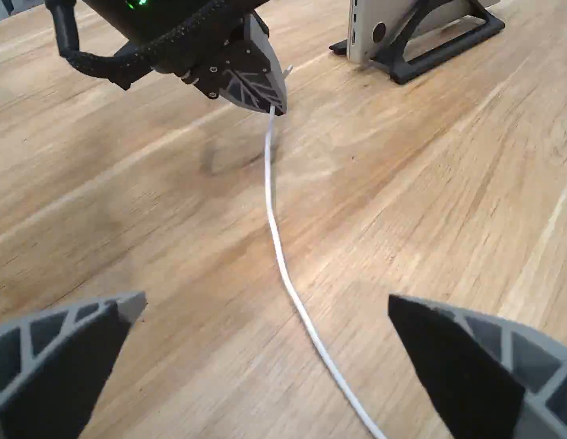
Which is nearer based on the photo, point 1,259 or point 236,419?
point 236,419

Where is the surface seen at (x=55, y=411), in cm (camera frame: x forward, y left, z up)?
(7.2, 4.6, -3.9)

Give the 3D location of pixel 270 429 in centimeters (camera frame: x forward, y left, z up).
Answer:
(17.3, 0.6, -9.6)

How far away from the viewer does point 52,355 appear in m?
0.071

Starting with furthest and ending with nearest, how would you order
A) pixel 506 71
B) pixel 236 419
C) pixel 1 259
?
pixel 506 71, pixel 1 259, pixel 236 419

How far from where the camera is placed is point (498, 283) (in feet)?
0.728

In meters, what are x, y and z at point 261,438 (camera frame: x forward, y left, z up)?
(0.171, 0.009, -0.099)

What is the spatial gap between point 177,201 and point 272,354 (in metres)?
0.127

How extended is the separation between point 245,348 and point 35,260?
0.488ft

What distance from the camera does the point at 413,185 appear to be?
0.274 metres

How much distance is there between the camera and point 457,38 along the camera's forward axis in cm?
40.7

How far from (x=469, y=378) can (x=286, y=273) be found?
6.01 inches

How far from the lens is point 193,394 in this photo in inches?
7.19

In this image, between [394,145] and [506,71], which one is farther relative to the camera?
[506,71]

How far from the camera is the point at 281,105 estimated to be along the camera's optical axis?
0.282 m

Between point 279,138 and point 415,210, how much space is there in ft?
0.397

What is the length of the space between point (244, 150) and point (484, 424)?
0.840ft

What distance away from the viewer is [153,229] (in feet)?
0.818

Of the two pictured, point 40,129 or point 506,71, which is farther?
point 506,71

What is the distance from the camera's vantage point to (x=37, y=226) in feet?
0.823

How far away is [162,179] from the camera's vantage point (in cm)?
28.1

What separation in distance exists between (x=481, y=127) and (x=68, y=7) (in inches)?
12.37

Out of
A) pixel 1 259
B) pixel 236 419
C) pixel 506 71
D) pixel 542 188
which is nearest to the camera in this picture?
pixel 236 419
